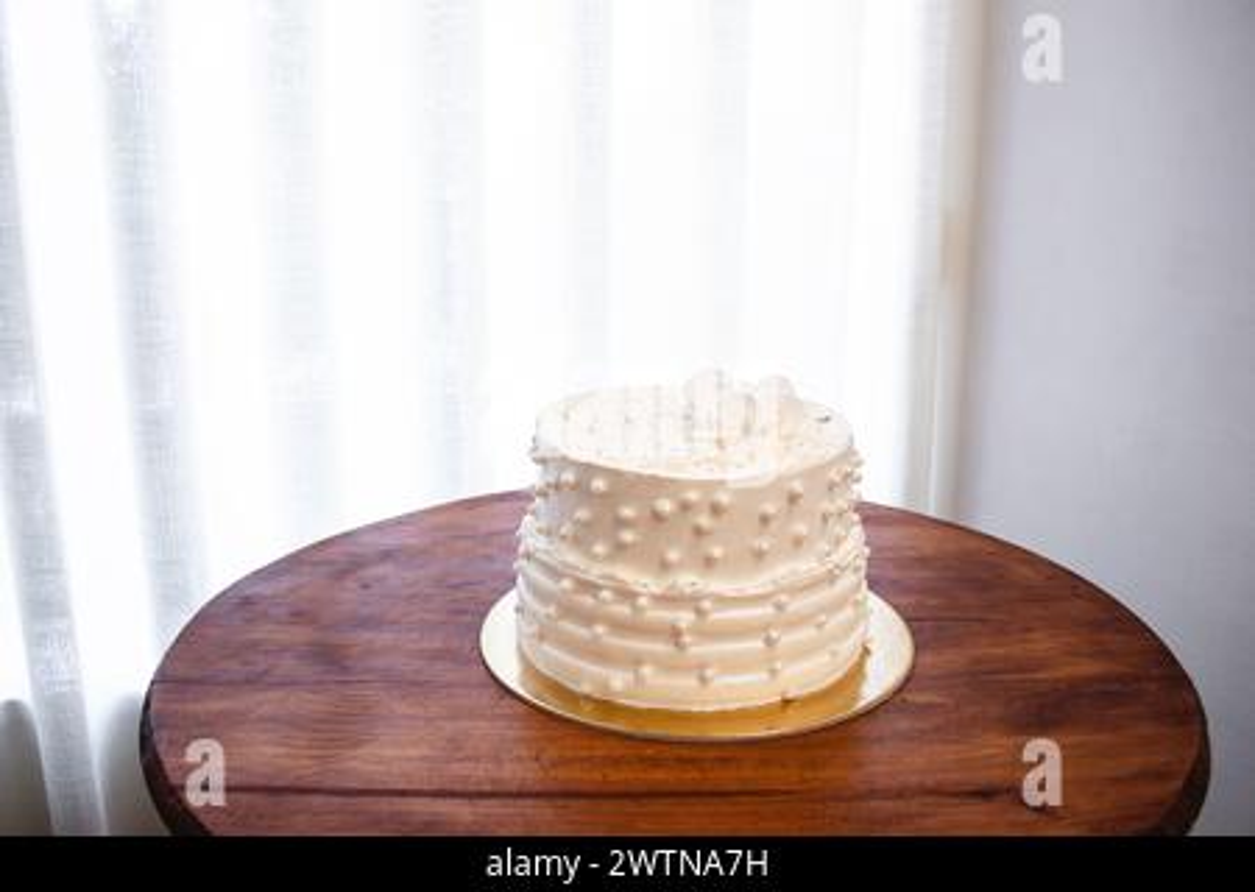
Of the cake base and point x=196, y=101, the one farther from the camera is point x=196, y=101.
Measured from the camera, the white cake at x=693, y=547 is 1.029 meters away.
Looking at the round wooden table at x=467, y=754 and point x=1072, y=617, the camera sits closer to the round wooden table at x=467, y=754.
The distance from the camera to point x=824, y=539 is 1.063 meters.
The range from the camera to point x=263, y=659 is 1.102 meters.
Point x=1072, y=617 and the cake base at x=709, y=723 are 0.274 meters apart.
